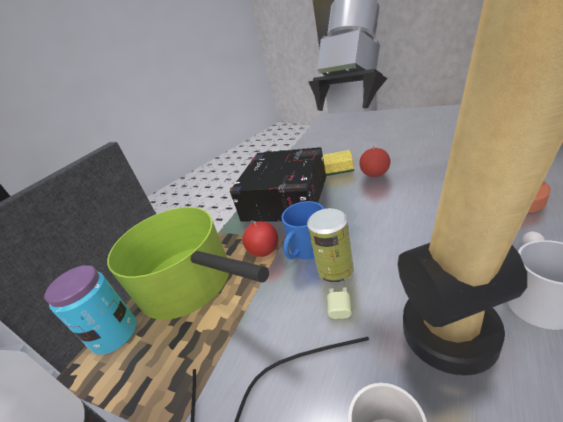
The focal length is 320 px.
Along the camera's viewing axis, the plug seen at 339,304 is forty-nine centimetres out.
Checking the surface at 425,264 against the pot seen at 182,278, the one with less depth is the surface at 425,264.
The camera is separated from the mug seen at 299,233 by fifty-nine centimetres.
